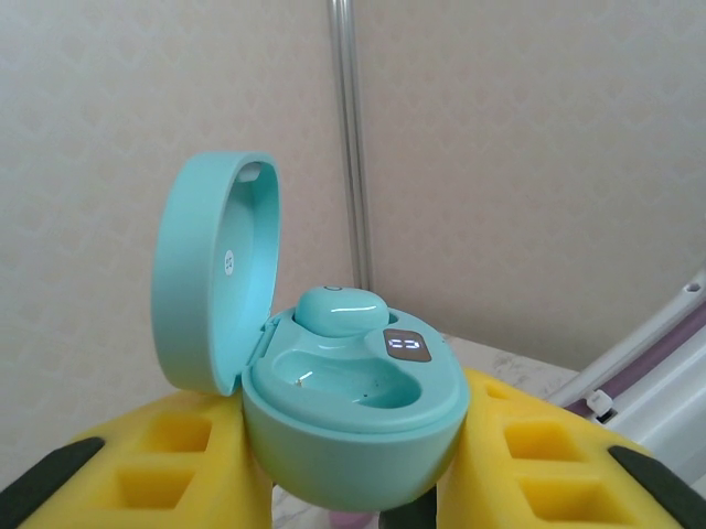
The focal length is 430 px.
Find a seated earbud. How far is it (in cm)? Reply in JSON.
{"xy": [341, 311], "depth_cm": 9.1}
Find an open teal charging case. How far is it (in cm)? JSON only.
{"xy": [353, 411], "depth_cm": 6.0}
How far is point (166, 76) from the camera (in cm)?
58.7
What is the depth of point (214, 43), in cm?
63.6
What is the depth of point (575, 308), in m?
0.764
